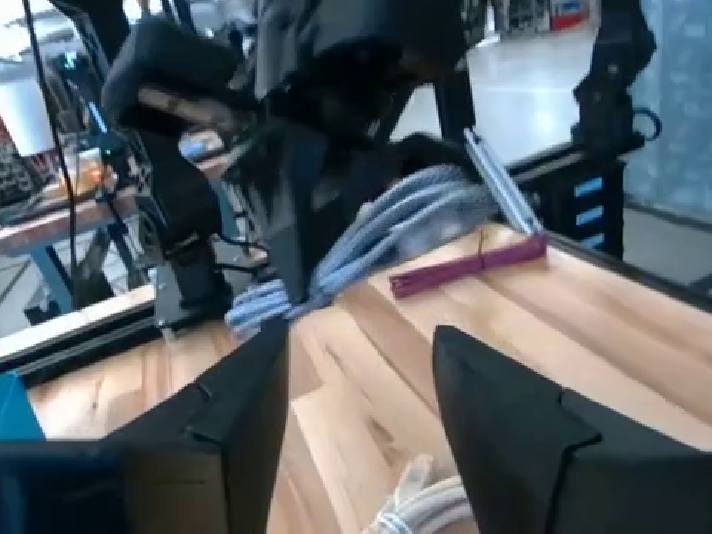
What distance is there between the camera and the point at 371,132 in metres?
0.241

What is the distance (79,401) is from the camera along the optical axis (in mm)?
491

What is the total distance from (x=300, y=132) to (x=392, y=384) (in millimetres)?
248

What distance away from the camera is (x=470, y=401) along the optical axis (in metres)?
0.086

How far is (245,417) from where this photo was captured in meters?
0.065

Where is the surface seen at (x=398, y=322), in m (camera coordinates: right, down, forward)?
(0.040, 0.055, 0.477)

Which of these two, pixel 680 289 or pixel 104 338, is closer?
pixel 680 289

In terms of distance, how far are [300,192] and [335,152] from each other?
0.037m

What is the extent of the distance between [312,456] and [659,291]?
320mm

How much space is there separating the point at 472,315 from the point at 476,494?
382 millimetres

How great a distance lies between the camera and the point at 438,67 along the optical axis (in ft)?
0.677

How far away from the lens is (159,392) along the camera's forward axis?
469 mm

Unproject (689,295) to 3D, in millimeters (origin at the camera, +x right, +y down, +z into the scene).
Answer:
(270, 24, 406)

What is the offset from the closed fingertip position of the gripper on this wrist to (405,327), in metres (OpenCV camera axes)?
(0.044, 0.038, 0.356)

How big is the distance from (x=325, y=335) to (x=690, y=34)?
2.102 m

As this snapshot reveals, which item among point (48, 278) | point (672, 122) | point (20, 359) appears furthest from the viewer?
point (672, 122)

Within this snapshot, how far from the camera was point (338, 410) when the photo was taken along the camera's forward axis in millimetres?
387

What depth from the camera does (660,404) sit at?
0.321m

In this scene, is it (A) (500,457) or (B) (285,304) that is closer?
(A) (500,457)

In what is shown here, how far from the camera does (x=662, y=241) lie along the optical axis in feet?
6.523

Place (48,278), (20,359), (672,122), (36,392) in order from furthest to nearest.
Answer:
(672,122), (48,278), (20,359), (36,392)

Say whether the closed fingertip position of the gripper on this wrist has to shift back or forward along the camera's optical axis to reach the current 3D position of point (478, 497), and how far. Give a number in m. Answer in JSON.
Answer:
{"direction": "back", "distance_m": 0.025}

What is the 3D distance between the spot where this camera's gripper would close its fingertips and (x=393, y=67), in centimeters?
14.6

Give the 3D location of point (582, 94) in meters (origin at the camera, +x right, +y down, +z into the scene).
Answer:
(0.313, -0.241, 0.690)

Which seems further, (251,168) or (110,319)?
(110,319)

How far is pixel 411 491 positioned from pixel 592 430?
0.841ft

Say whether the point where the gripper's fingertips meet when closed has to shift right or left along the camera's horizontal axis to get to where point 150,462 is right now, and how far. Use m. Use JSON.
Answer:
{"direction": "left", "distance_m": 0.019}
